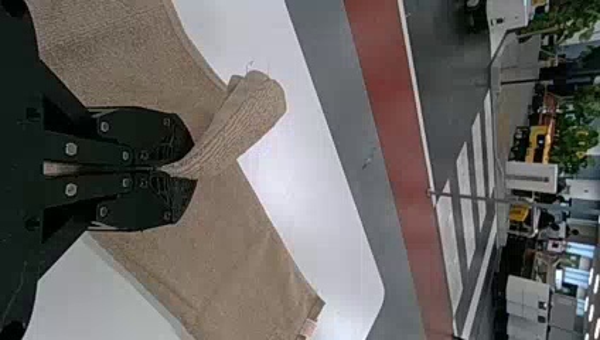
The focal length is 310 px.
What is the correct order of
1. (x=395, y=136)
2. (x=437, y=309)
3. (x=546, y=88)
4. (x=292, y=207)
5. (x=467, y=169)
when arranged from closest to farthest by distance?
1. (x=292, y=207)
2. (x=395, y=136)
3. (x=437, y=309)
4. (x=467, y=169)
5. (x=546, y=88)

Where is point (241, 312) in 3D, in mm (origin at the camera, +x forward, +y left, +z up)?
(408, 79, -192)

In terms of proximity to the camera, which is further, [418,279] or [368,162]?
[418,279]

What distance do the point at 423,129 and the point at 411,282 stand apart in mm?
1576

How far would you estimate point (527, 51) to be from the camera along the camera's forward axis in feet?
24.953

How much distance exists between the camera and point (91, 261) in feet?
0.918

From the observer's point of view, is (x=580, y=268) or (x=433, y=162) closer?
(x=433, y=162)

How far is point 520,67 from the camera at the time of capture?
6.467 m

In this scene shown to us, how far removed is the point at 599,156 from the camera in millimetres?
9111

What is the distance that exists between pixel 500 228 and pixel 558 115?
14.982 ft

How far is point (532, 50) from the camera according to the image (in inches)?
314.51

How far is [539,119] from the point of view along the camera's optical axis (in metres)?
8.732

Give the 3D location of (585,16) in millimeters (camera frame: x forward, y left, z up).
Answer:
(6161, -5756, 3079)

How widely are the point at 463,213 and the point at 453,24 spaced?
2.547m

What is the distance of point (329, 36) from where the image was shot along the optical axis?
1.850m

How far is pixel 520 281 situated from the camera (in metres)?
6.473

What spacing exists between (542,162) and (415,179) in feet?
17.832

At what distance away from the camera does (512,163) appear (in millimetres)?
6247

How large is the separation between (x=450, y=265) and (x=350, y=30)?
3.464 meters

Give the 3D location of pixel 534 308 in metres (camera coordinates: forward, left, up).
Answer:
(6.323, -4.877, -2.906)

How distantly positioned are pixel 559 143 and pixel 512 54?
2916 millimetres

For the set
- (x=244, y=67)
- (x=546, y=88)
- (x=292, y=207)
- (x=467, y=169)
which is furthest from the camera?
(x=546, y=88)

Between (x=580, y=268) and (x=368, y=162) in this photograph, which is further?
(x=580, y=268)
